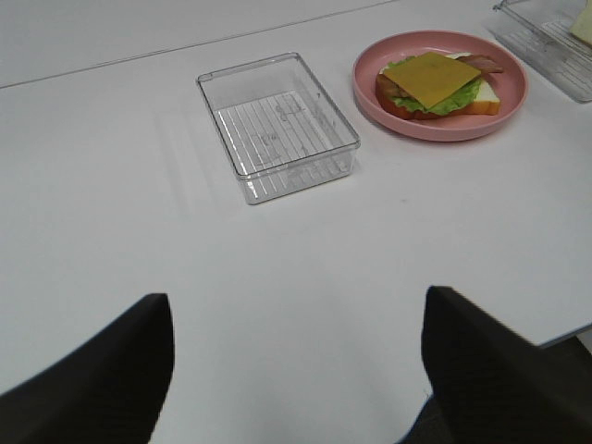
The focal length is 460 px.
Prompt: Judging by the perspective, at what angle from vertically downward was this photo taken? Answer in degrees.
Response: around 39°

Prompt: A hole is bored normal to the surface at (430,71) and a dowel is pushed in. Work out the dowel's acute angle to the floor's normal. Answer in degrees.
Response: around 1°

